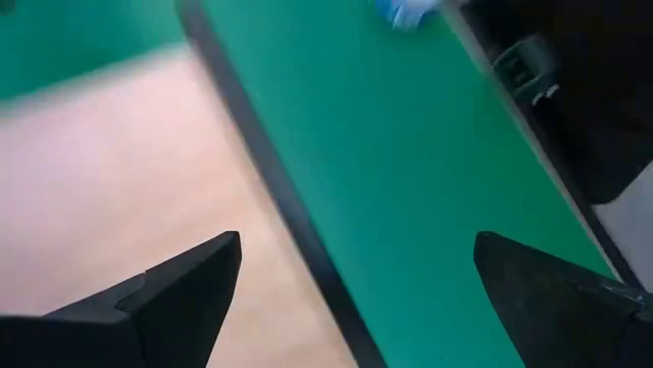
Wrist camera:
Check if the spot at (499, 275) is closer to camera than the spot at (488, 216).
yes
From the camera's viewpoint, is the spot at (126, 296) closer in than the spot at (407, 99)?
yes
How far back from the lens is the spot at (443, 269)? Give it in inches. A rough figure will do. Number only.
13
What depth would a depth sensor at the camera report for the spot at (205, 34)? Give it in inches. A rough figure will do. Number only.
13
distance camera the spot at (399, 282)
Give it in inches. A rough figure will do. Number only.
13
